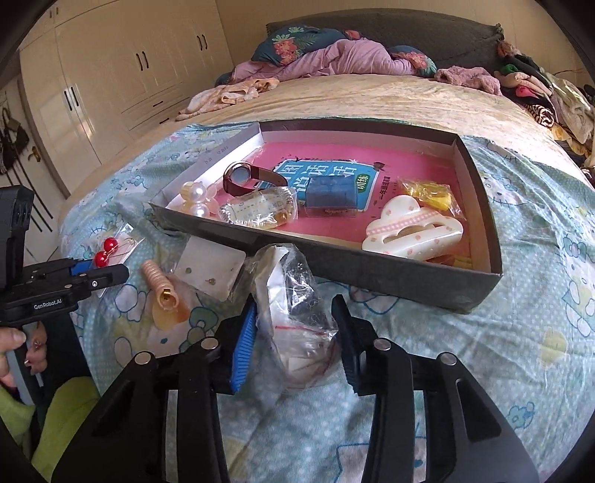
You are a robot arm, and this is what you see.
1. What depth does the camera see the point at column 416, row 226 at? Tell me briefly.
Depth: 0.132 m.
2. Between the point at column 125, row 197 and the point at column 129, row 213, how far is it? Tell me briefly.
Looks like 0.098 m.
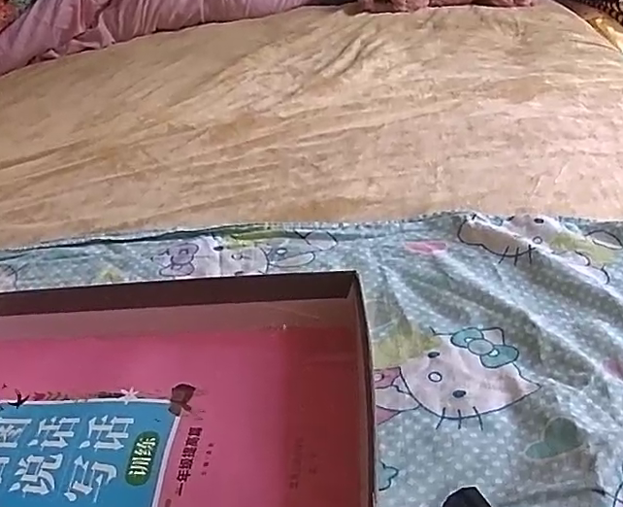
3. What depth does the camera see the point at column 572, row 267 at? Tell me briefly.
Depth: 0.377 m.
4. Between the point at column 342, row 481 and the point at column 509, row 306, how far is it? Tell me briefly.
Looks like 0.159 m.
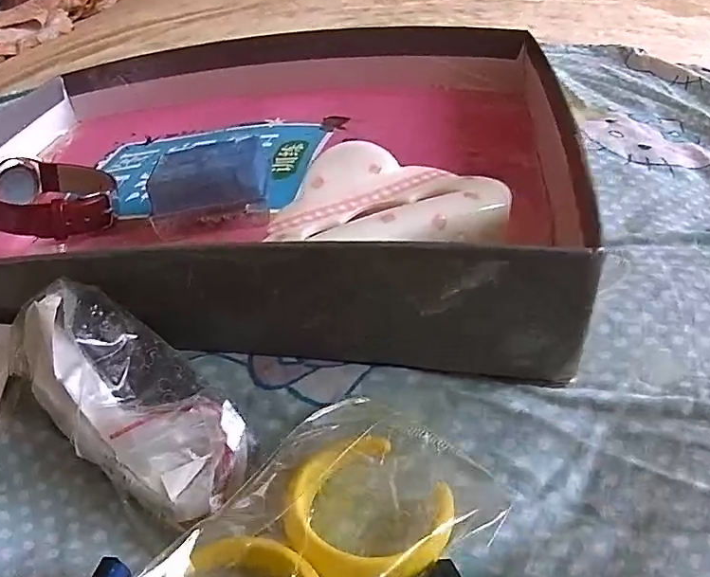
5. What depth does the camera see the point at column 463, row 375 at? Tell me briefly.
Depth: 0.150 m.
6. Between the point at column 304, row 159 and the point at column 463, row 375, how far is it? Tell me briefly.
Looks like 0.132 m.
